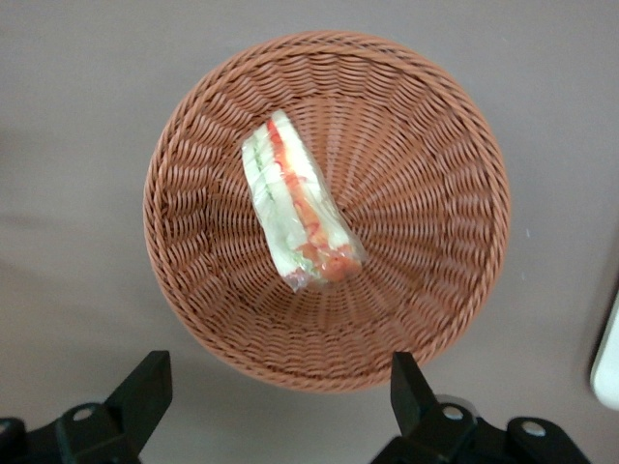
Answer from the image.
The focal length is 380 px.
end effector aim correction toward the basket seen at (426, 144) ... Right 11.2 cm; up 10.4 cm.
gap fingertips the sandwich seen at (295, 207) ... 10.8 cm.
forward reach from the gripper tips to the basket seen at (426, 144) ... 18.0 cm.
